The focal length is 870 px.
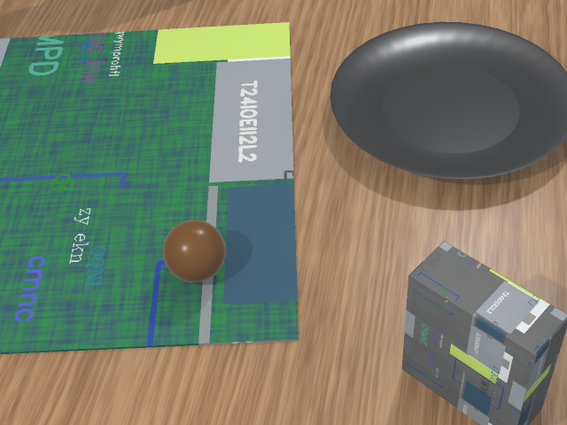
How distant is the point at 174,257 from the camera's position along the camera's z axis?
0.490m

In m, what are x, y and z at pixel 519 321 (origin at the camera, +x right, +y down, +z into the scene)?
(0.104, 0.048, 0.383)

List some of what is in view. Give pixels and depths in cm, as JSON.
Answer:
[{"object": "plate", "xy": [454, 100], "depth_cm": 60.6}, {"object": "ball", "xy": [194, 251], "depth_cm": 48.7}, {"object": "box", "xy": [480, 338], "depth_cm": 39.4}]

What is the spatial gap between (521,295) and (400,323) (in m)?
0.105

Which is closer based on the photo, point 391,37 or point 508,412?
point 508,412

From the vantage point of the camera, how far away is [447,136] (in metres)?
0.582

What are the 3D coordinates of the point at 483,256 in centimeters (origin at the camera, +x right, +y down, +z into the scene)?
(11.9, 2.6, 51.5)

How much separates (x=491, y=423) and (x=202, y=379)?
15.2cm

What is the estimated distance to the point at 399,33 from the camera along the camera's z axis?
64.4cm

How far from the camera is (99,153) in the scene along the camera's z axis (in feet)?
1.950

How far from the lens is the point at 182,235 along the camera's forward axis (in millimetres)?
490

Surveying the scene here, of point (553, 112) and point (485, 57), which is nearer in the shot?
point (553, 112)

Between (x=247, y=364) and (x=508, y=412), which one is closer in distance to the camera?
(x=508, y=412)

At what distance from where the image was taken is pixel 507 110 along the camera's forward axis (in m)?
0.596

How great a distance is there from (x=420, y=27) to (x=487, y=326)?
1.060 feet

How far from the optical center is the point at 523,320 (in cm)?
38.3

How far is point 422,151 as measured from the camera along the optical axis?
56.8cm

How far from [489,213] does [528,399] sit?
6.26 inches
